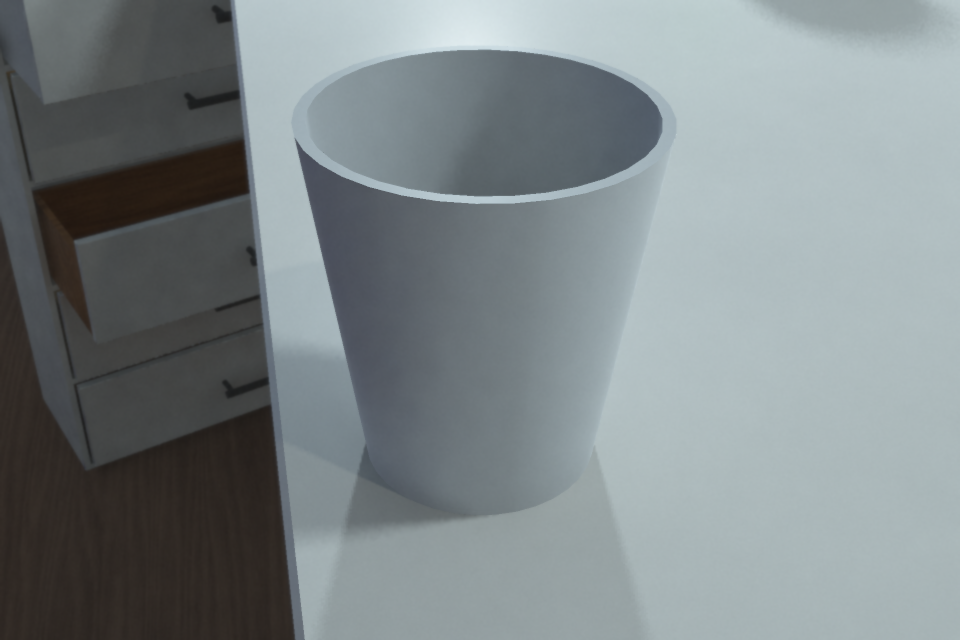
[request] For my depth test, please say which of the surface at 542,469 and the cup at 482,280 is the farther object.
[reply] the surface at 542,469
[request] How much distance separates the camera from the surface at 615,127? In m, please.
[reply] 0.286 m
[request] what depth is the surface at 936,29 at
In m, please.
[reply] 0.574 m
